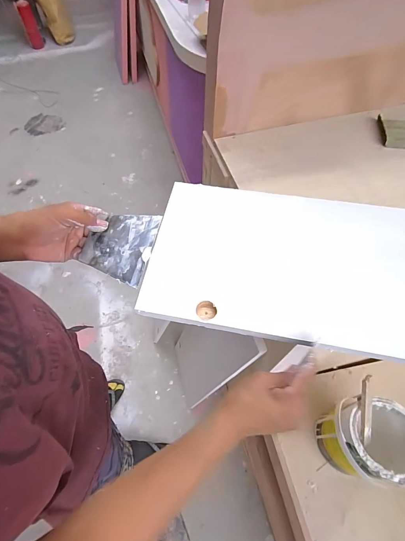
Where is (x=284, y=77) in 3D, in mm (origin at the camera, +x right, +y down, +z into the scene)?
(175, -425, 660)

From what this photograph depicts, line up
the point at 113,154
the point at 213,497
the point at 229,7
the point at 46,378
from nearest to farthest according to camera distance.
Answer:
1. the point at 46,378
2. the point at 229,7
3. the point at 213,497
4. the point at 113,154

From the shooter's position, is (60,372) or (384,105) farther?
(384,105)

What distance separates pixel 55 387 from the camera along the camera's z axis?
0.317 metres

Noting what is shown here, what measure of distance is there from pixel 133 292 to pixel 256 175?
1110 millimetres

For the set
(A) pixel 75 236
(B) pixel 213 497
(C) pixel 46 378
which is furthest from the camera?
(B) pixel 213 497

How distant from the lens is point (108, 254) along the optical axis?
391 millimetres

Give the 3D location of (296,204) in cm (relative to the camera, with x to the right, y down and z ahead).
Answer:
(18.3, -13.3, 59.6)

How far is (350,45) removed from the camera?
0.648m

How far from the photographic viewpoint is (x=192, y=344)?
139.3 cm

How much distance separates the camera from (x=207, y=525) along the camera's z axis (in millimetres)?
1078

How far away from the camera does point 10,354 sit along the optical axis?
0.256 meters

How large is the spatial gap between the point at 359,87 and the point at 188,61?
31.53 inches

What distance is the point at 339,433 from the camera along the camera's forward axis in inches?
25.53

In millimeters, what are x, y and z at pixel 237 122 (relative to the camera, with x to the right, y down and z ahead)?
(80, -365, 727)

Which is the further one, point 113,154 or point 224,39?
point 113,154

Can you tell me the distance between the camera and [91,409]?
49.7cm

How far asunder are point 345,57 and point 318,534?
1.103 metres

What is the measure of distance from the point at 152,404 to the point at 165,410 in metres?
0.066

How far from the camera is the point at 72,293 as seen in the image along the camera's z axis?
5.171 feet

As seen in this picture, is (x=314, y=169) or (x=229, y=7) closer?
(x=229, y=7)

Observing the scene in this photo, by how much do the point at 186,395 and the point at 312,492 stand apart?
25.94 inches

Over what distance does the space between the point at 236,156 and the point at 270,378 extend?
51.2 centimetres
